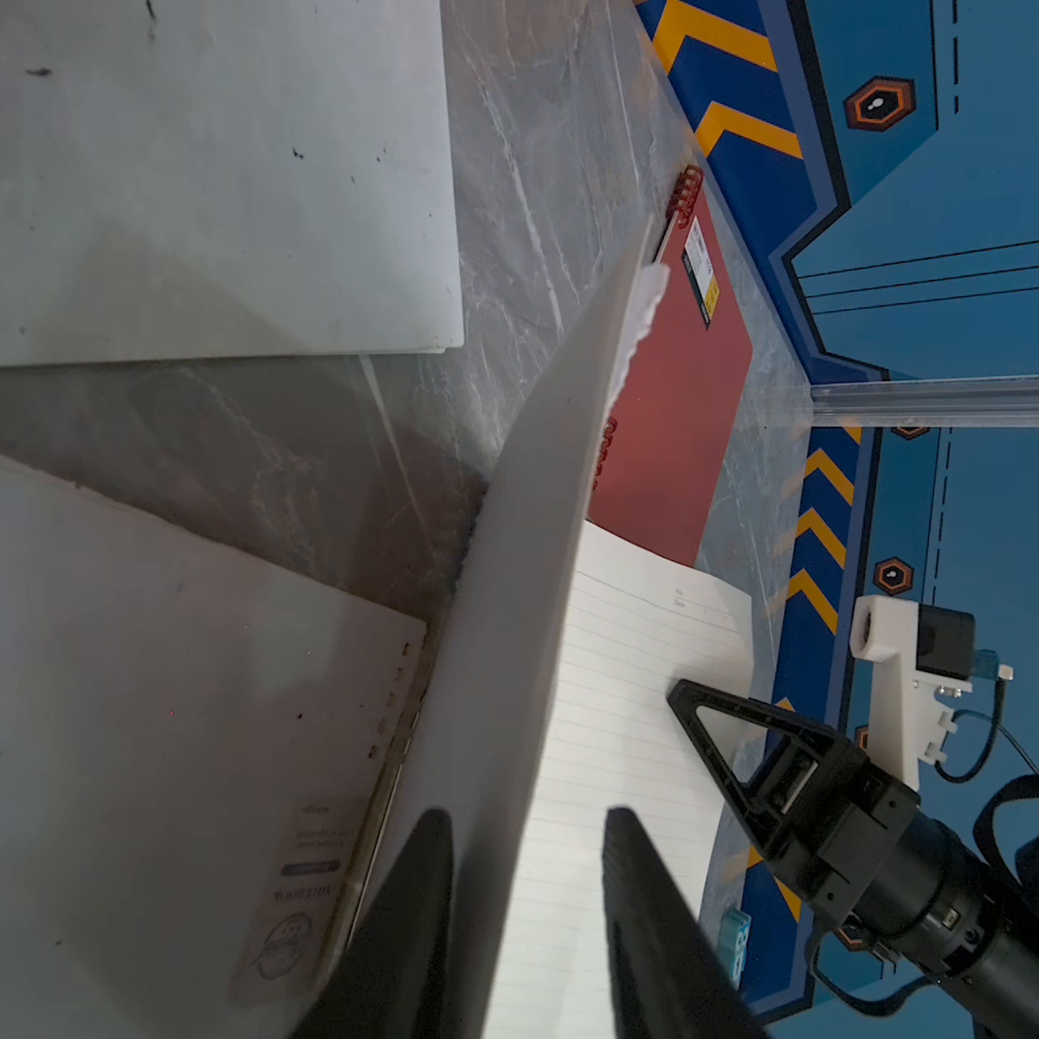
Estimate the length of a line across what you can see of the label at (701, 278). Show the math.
Real size ≈ 6.6 cm
Opposite edges: (689, 231), (712, 315)
Apparent size = √((712 − 689)² + (315 − 231)²) = 87 px
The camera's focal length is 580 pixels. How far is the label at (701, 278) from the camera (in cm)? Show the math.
Depth = focal length × real size ÷ apparent size = 580 × 6.6 ÷ 87 = 44.0 cm
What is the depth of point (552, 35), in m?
0.291
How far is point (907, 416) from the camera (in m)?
0.762
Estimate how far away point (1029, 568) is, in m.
0.665
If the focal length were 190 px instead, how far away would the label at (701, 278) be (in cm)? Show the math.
Depth = focal length × real size ÷ apparent size = 190 × 6.6 ÷ 87 = 14.4 cm
